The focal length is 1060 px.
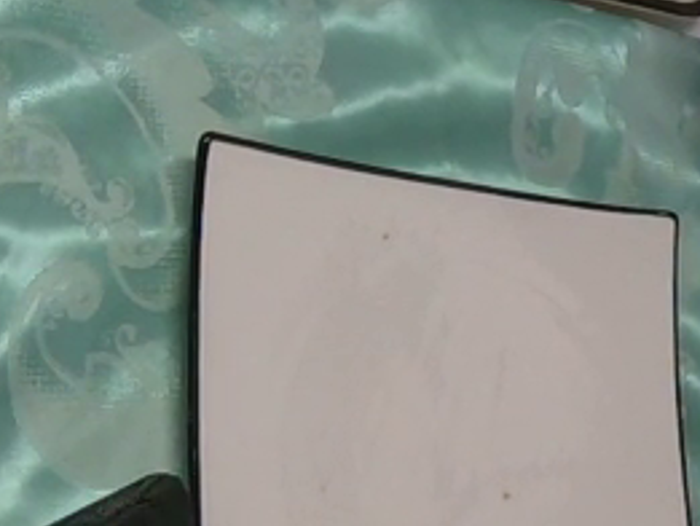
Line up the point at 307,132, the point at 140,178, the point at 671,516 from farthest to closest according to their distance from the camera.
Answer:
the point at 671,516, the point at 307,132, the point at 140,178

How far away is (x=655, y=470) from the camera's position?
0.42 m

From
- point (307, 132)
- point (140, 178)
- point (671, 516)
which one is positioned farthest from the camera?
point (671, 516)

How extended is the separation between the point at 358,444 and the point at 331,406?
0.02 meters

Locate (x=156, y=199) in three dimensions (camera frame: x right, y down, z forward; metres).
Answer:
(-0.062, -0.020, 0.364)

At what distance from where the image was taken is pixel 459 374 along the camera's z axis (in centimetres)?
39.5

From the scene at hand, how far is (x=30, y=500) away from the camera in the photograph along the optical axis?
32.4 centimetres

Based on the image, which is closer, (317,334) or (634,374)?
(317,334)

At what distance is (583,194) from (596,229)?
2.4 cm

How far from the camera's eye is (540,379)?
41.1 cm

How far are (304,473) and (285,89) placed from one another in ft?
0.45

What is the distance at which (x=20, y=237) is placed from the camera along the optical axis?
0.34m

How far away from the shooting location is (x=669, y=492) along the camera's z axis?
1.395 ft

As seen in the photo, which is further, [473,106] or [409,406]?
[473,106]

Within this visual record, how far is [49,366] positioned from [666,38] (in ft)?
1.06

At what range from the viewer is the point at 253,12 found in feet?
1.30

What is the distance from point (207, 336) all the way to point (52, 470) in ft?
0.20

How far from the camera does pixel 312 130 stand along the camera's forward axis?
0.40 meters

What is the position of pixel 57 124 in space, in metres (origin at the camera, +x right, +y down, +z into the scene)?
(-0.090, -0.042, 0.356)

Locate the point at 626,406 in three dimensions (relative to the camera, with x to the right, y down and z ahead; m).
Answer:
(0.115, 0.059, 0.426)

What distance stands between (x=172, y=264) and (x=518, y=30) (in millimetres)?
187

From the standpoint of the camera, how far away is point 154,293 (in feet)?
1.17
